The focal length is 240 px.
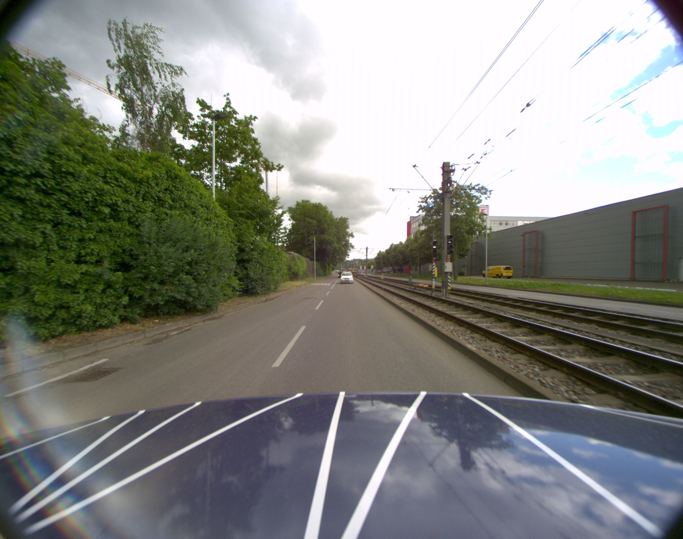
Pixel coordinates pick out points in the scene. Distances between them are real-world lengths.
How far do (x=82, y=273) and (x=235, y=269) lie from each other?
774 cm

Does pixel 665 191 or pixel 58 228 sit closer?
pixel 58 228

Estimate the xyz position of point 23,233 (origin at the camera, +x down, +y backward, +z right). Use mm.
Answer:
(-696, -4268, -5687)

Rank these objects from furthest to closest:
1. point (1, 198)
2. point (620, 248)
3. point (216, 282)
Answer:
point (620, 248) > point (216, 282) > point (1, 198)

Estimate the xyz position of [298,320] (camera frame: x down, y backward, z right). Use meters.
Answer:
(1.70, -8.50, -1.56)

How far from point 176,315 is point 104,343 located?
199 centimetres

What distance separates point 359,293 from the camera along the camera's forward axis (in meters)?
17.6

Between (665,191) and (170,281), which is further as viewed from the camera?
(665,191)

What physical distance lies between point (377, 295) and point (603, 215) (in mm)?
33901

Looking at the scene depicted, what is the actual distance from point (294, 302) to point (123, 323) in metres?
7.65

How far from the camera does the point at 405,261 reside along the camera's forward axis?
3147 inches

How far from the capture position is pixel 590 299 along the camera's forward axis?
15.2 metres

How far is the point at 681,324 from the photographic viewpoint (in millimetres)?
7552

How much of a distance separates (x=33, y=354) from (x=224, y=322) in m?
4.30

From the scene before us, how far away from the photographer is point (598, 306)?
11.7 metres

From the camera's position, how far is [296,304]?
12.6 metres

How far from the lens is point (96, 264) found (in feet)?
17.5

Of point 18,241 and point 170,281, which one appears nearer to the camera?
point 18,241

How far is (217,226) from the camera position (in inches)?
375

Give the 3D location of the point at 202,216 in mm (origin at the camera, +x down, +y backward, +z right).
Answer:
(-1962, -8413, -4911)

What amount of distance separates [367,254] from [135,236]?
54773 millimetres

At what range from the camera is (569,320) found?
23.0ft

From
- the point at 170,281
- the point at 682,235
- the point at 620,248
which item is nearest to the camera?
the point at 170,281
